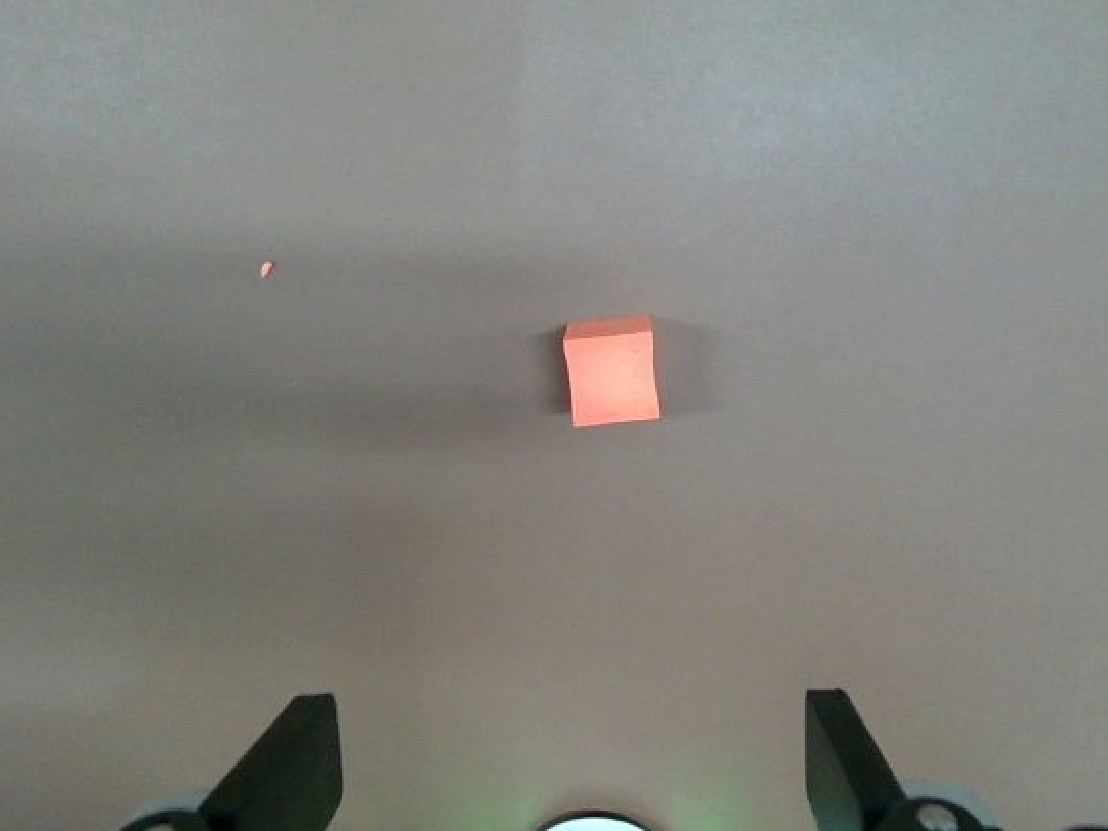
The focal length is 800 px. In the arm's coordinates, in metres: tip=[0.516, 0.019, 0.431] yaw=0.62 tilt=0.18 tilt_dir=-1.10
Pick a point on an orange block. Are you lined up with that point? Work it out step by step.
Orange block: at (609, 351)
Spot straight below the gripper: (619, 334)
Gap right in the picture ≈ -0.008 m
Gap up in the picture ≈ -0.011 m
Picture right, in the arm's axes = (cos(yaw), sin(yaw)) = (cos(0.62), sin(0.62)) = (0.814, 0.581)
Picture up, in the arm's axes = (-sin(yaw), cos(yaw)) = (-0.581, 0.814)
Move = gap right × picture right + gap up × picture up = -0.008 × (0.814, 0.581) + (-0.011) × (-0.581, 0.814) = (0.000, -0.014) m
New position = tip + move = (0.516, 0.019) + (0.000, -0.014) = (0.516, 0.005) m
Distance to move = √(0.000² + (-0.014)²) = 0.014 m
Lined up (within 0.02 m)? 0.014 < 0.02, so yes
